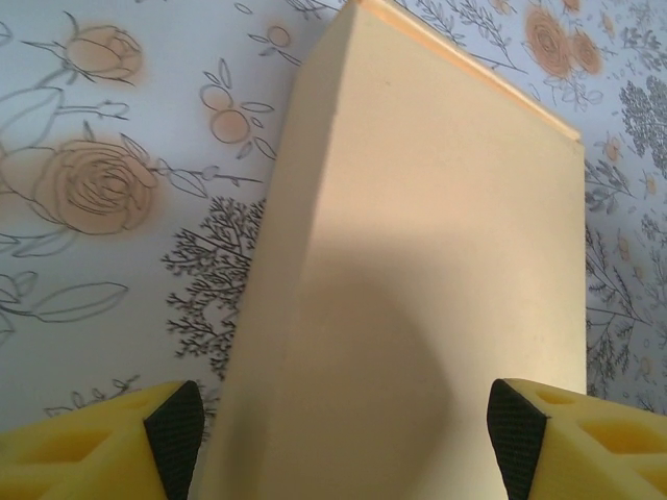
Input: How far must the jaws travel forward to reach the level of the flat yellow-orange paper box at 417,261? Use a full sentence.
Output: The along-axis distance from the fingertips to the flat yellow-orange paper box at 417,261 works out to 2.3cm.
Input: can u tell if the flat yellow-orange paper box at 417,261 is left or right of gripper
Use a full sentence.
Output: The flat yellow-orange paper box at 417,261 is positioned to the gripper's right.
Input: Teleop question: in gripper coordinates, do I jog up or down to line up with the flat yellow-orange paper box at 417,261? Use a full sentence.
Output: To aim directly at the flat yellow-orange paper box at 417,261, the end effector must shift, in its own frame, up.
